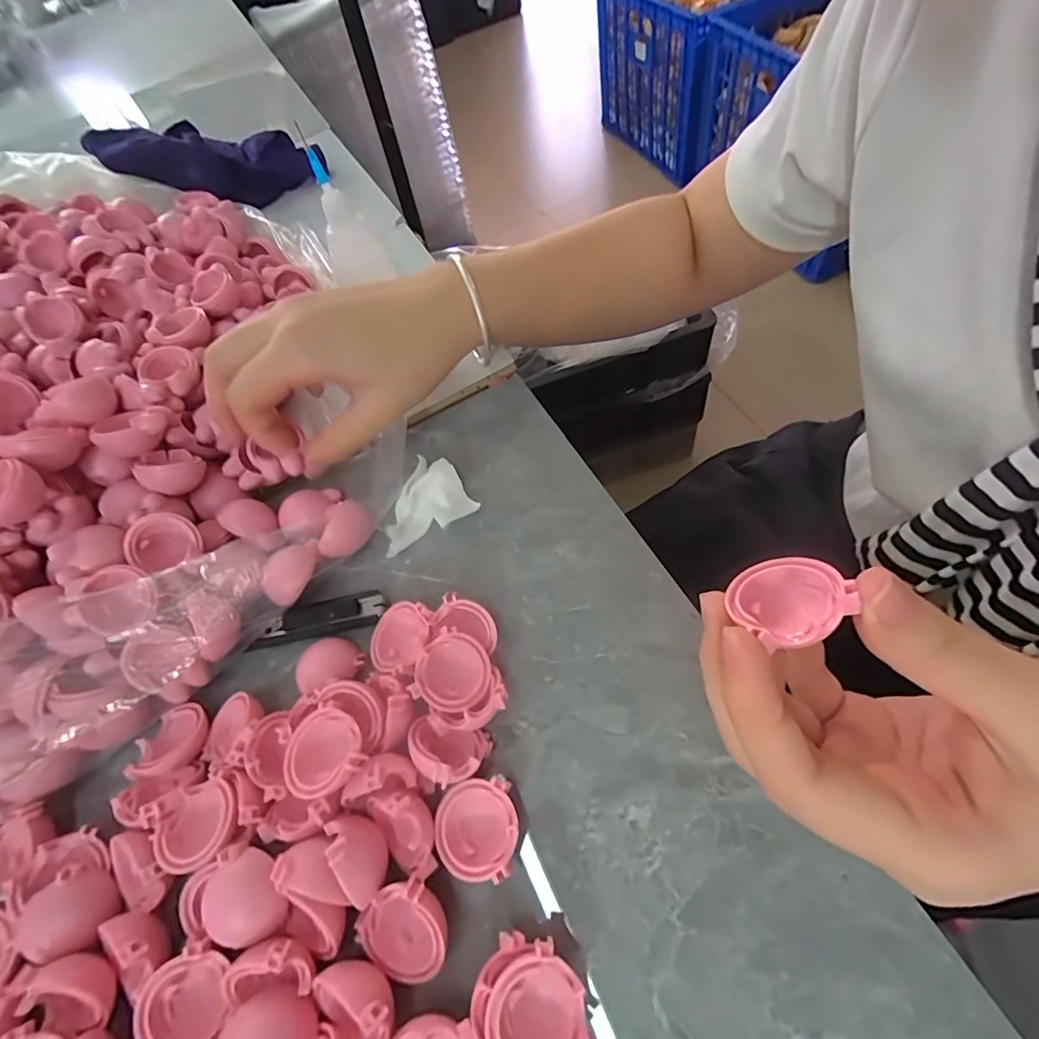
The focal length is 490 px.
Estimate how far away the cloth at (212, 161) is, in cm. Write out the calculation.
Edges: (86, 151), (314, 173)
Physical size ≈ 19.1 cm
Apparent size = √((314 − 86)² + (173 − 151)²) = 229 px
Depth = focal length × physical size ÷ apparent size = 490 × 19.1 ÷ 229 = 40.9 cm
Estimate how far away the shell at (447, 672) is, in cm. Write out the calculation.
Edges: (453, 631), (453, 713)
Physical size ≈ 3.2 cm
Apparent size = 713 − 631 = 82 px
Depth = focal length × physical size ÷ apparent size = 490 × 3.2 ÷ 82 = 19.1 cm
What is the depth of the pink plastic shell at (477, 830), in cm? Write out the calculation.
Edges: (477, 777), (477, 883)
Physical size ≈ 3.8 cm
Apparent size = 883 − 777 = 106 px
Depth = focal length × physical size ÷ apparent size = 490 × 3.8 ÷ 106 = 17.6 cm
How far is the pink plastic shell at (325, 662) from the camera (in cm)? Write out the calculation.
Edges: (295, 679), (364, 655)
Physical size ≈ 3.2 cm
Apparent size = √((364 − 295)² + (679 − 655)²) = 73 px
Depth = focal length × physical size ÷ apparent size = 490 × 3.2 ÷ 73 = 21.5 cm
